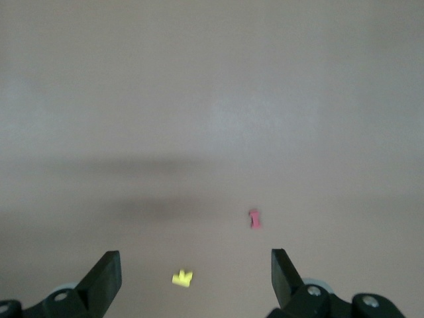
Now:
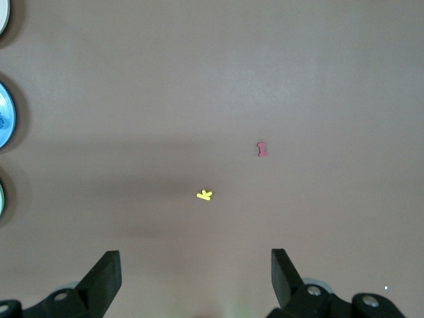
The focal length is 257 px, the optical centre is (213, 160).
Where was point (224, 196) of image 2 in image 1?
[207, 280]
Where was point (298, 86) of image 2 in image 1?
[299, 140]
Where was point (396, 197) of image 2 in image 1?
out of view
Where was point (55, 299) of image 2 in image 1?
on the gripper
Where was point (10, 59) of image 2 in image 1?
out of view
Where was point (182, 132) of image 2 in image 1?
[151, 198]
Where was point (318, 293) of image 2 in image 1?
on the gripper
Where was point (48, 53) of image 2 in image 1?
out of view
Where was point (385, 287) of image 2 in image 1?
out of view
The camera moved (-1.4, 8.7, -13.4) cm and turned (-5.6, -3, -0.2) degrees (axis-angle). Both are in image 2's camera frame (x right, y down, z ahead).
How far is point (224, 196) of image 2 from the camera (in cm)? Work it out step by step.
In image 1: (207, 280)
Lens distortion: small
With the camera's turn undone = (207, 280) rotated by (5.6, 3, 0.2) degrees = (220, 251)
Shift in y = 251 - 196 = 55 px
Pixels from centre = 251 - 160 = 91 px
Depth = (focal length × move down - pixels from centre × move ahead) / shift = (257 × 8.7 - 91 × (-13.4)) / 55 = (2235.9 - (-1219.4)) / 55 = 3455.3 / 55 = 62.8 cm
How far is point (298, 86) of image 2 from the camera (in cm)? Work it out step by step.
In image 1: (299, 140)
Lens distortion: small
With the camera's turn undone = (299, 140) rotated by (5.6, 3, 0.2) degrees = (316, 114)
Shift in y = 114 - 86 = 28 px
Pixels from centre = 114 - 160 = -46 px
Depth = (focal length × move down - pixels from centre × move ahead) / shift = (257 × 8.7 - (-46) × (-13.4)) / 28 = (2235.9 - 616.4) / 28 = 1619.5 / 28 = 57.8 cm
